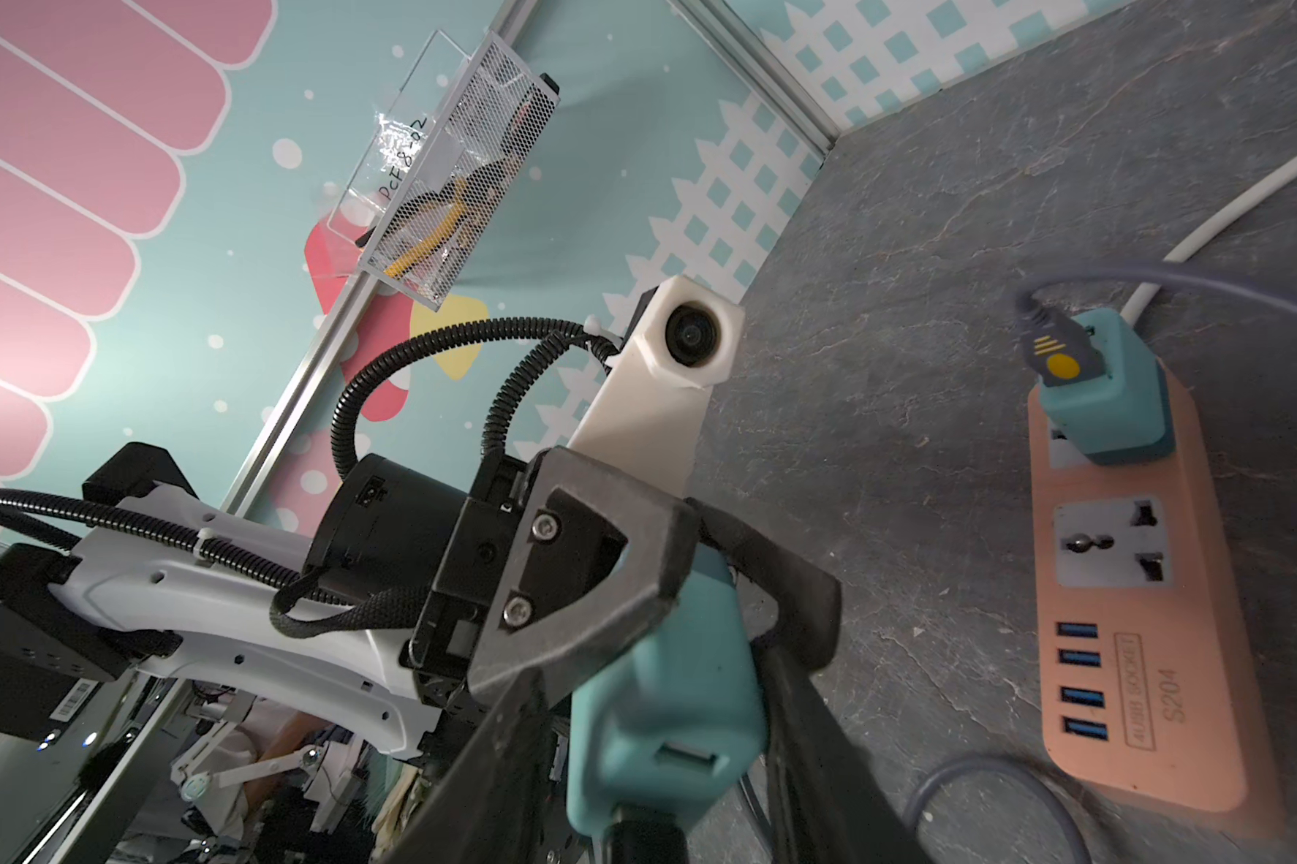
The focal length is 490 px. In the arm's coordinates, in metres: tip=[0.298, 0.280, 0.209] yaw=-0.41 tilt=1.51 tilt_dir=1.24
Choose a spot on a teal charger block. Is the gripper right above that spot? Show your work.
Teal charger block: at (667, 714)
Going straight down, the gripper lands at: (651, 705)
Gap right in the picture ≈ 0.011 m
Gap up in the picture ≈ -0.007 m
Picture right, in the arm's axes = (cos(yaw), sin(yaw)) = (cos(-0.41), sin(-0.41)) = (0.917, -0.399)
Picture up, in the arm's axes = (-sin(yaw), cos(yaw)) = (0.399, 0.917)
Move = gap right × picture right + gap up × picture up = 0.011 × (0.917, -0.399) + (-0.007) × (0.399, 0.917) = (0.007, -0.011) m
New position = tip + move = (0.298, 0.280) + (0.007, -0.011) = (0.305, 0.269) m
Length of the move = √(0.007² + (-0.011)²) = 0.013 m
Lined up (within 0.02 m)? 0.013 < 0.02, so yes
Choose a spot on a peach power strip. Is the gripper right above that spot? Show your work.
Peach power strip: at (1154, 710)
Going straight down, the gripper lands at: (651, 705)
Gap right in the picture ≈ 0.050 m
Gap up in the picture ≈ 0.036 m
Picture right, in the arm's axes = (cos(yaw), sin(yaw)) = (cos(-0.41), sin(-0.41)) = (0.917, -0.399)
Picture up, in the arm's axes = (-sin(yaw), cos(yaw)) = (0.399, 0.917)
Move = gap right × picture right + gap up × picture up = 0.050 × (0.917, -0.399) + 0.036 × (0.399, 0.917) = (0.060, 0.013) m
New position = tip + move = (0.298, 0.280) + (0.060, 0.013) = (0.358, 0.293) m
Length of the move = √(0.060² + 0.013²) = 0.061 m
Lined up (within 0.02 m)? 0.061 ≥ 0.02, so no
